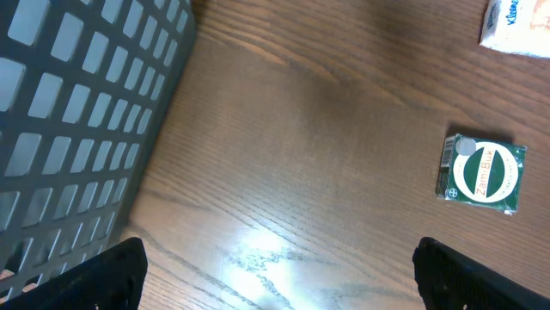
how much distance between gripper fingers and the green round-label Zam-Buk box at x=482, y=163
A rough figure will do. 253 millimeters.
